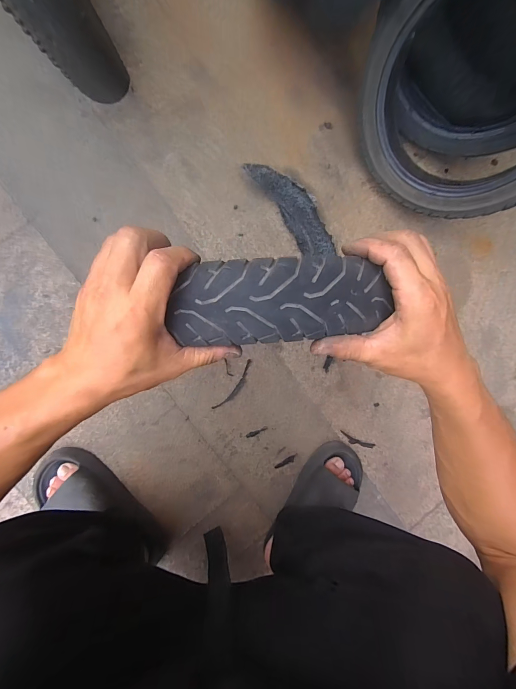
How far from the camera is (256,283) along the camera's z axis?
0.22 metres

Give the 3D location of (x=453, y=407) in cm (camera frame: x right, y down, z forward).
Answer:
(15.9, 5.1, 25.6)

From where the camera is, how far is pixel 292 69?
1.905 ft

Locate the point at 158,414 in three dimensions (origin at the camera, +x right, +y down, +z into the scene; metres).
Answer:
(-0.180, 0.125, 0.568)

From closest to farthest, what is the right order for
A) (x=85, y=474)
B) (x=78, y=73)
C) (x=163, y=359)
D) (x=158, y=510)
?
(x=163, y=359) < (x=78, y=73) < (x=85, y=474) < (x=158, y=510)

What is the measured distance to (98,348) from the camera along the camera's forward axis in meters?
0.21

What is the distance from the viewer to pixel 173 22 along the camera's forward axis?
0.56 m

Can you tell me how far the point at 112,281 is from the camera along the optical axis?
0.677 ft

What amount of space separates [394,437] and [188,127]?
2.303 feet

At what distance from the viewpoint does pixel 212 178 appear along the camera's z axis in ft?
1.87

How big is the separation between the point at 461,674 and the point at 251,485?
0.41m

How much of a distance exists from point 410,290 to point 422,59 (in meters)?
0.59

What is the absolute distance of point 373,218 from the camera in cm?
61.0

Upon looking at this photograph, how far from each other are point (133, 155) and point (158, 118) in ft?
0.26

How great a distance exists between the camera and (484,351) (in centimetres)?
64.5

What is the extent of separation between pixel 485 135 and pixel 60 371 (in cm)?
70.2

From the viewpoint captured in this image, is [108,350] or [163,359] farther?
[163,359]

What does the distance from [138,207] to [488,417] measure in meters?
0.58

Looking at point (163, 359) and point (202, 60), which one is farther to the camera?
point (202, 60)

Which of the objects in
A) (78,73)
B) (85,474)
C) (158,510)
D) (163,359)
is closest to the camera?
(163,359)

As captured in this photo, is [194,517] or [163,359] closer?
[163,359]

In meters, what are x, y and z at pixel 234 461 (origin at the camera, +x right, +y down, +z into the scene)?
(-0.044, 0.219, 0.589)

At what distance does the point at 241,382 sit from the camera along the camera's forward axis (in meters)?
0.59
